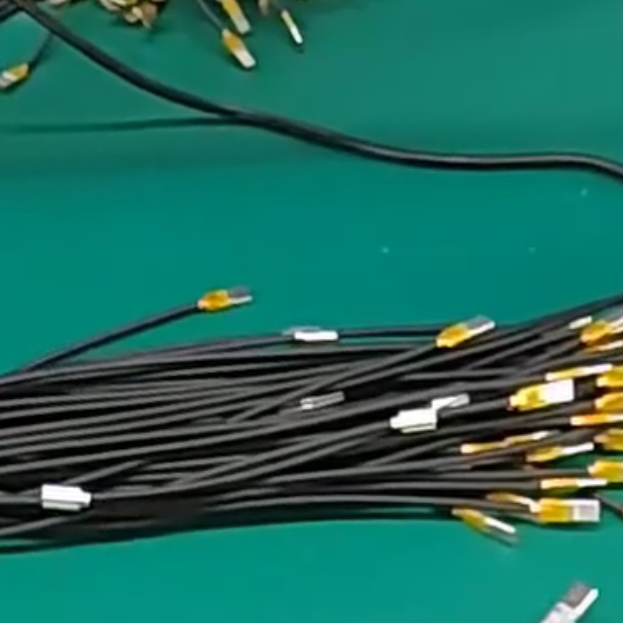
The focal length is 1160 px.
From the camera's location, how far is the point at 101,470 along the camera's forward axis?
41.7cm

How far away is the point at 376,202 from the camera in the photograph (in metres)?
0.563

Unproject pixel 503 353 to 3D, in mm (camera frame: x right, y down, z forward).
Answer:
(76, 17, 464)

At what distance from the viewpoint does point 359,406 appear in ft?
1.405

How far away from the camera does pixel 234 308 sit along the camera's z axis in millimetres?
517

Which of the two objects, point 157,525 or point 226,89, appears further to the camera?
point 226,89

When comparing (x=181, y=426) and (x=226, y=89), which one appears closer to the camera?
(x=181, y=426)

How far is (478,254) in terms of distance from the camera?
54.5 cm

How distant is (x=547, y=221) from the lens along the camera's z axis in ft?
1.822

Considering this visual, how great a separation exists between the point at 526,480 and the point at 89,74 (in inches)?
13.87

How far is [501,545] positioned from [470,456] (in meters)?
0.035

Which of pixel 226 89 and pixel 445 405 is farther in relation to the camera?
pixel 226 89

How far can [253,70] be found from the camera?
0.645 meters

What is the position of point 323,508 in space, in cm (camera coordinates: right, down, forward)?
(0.4, 7.5, 43.6)

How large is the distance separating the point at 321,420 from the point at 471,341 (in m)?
0.071

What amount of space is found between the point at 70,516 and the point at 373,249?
0.203m

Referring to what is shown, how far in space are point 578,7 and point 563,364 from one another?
1.078ft

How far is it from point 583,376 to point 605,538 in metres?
0.060

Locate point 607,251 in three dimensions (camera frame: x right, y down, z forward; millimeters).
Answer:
(137, -28, 546)

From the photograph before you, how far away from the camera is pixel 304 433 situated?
420 millimetres

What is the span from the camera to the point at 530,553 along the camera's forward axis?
0.417m
